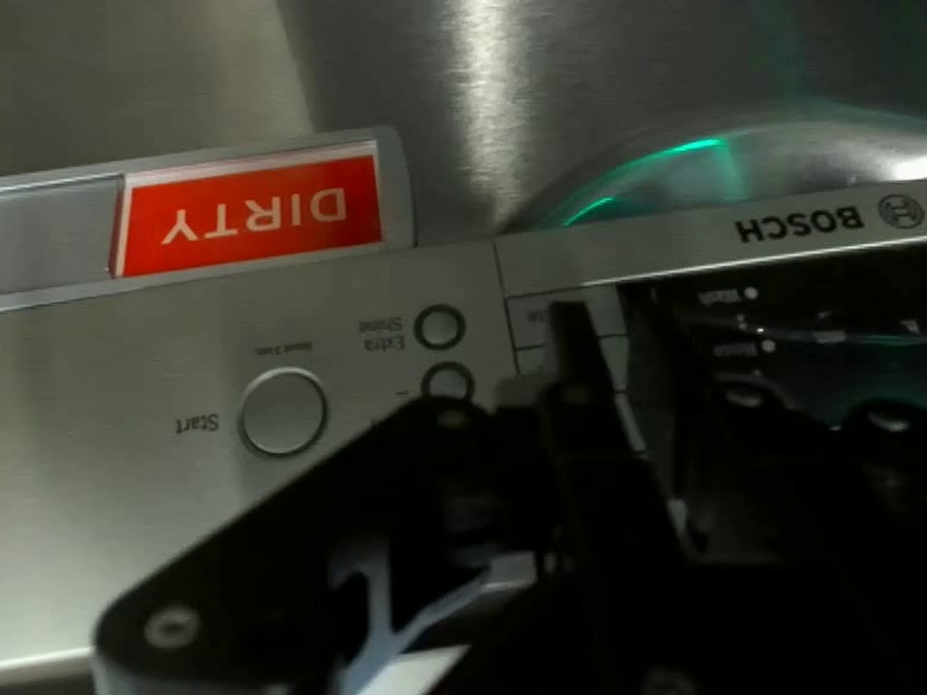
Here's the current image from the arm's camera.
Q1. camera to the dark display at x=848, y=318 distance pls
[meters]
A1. About 0.221m.

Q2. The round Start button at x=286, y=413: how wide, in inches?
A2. About 0.9in.

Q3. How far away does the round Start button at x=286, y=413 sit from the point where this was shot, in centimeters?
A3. About 21.4cm.

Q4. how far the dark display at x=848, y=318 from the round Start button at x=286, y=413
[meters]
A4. About 0.144m.

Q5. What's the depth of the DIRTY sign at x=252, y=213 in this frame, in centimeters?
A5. About 25.8cm.

